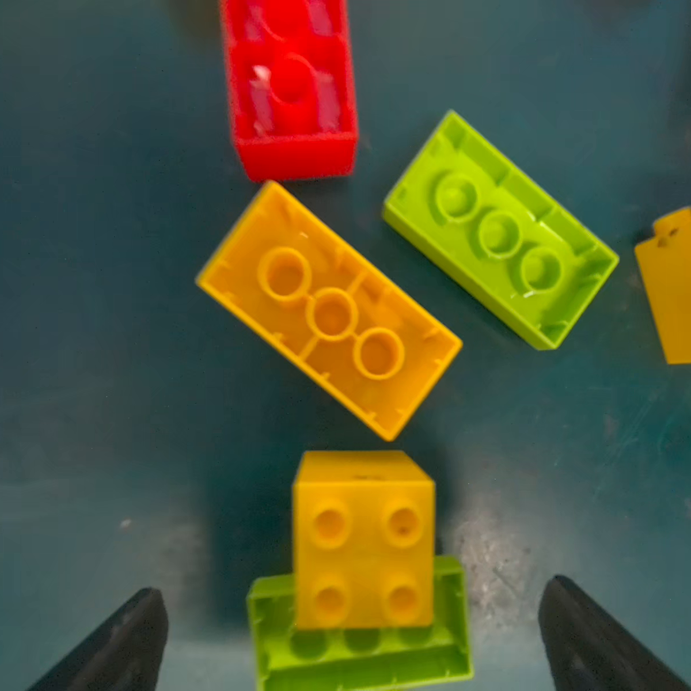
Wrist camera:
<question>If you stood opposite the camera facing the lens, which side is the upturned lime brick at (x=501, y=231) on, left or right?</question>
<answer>Left.</answer>
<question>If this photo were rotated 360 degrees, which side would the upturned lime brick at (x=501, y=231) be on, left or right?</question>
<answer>Right.</answer>
